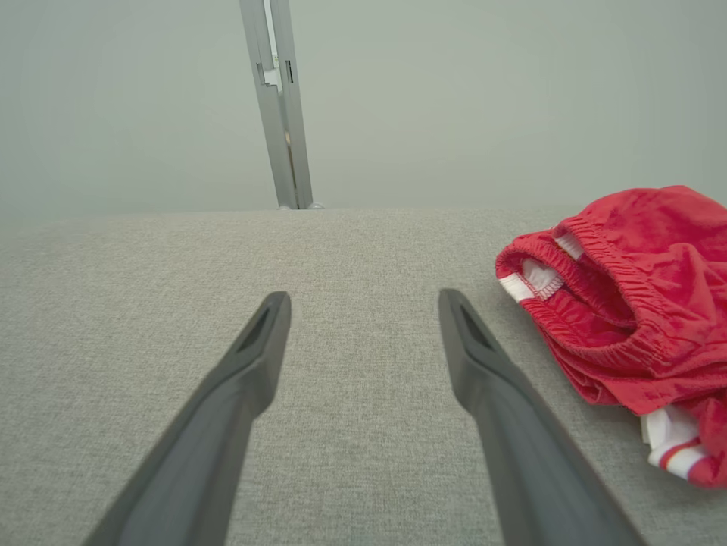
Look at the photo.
Operator: More than 100mm between the camera and the surface at (362, 518)? Answer yes or no.
Robot: Yes
Operator: depth of the surface at (397, 256)
Report lengths in millimetres. Just the number.
Robot: 340
Operator: What's the spatial distance between the surface at (435, 525) and the surface at (640, 358)? Report lengths in millimetres. Just the number.
Robot: 121
Operator: Estimate depth: the surface at (435, 525). Report lengths in millimetres. Just the number.
Robot: 167
Operator: Looking at this photo, what's the depth of the surface at (172, 80)? Report lengths in millimetres. Just the number.
Robot: 644
